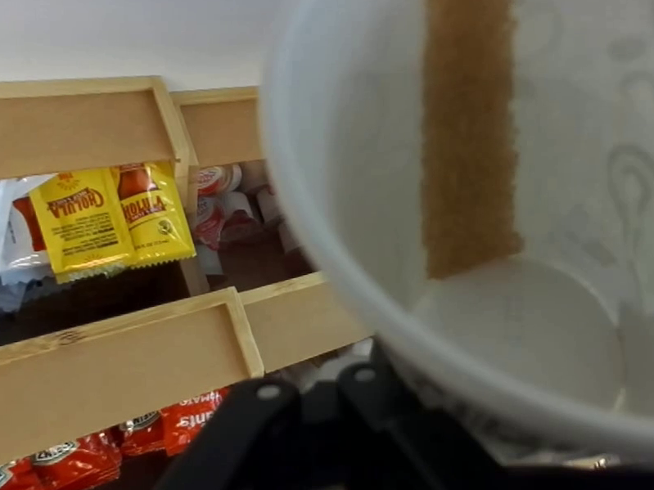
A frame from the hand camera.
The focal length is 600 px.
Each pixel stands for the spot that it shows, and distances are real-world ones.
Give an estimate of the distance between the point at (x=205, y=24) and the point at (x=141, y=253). 12.9 centimetres
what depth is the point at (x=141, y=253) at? 35.0 centimetres
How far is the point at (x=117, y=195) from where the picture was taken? 34.8 centimetres
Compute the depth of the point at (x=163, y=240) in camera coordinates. 35.4 centimetres
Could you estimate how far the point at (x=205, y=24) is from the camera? 33.6 centimetres
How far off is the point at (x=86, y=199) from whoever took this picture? 34.3 centimetres
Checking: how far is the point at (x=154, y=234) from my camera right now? 35.3 centimetres
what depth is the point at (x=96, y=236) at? 34.4 centimetres
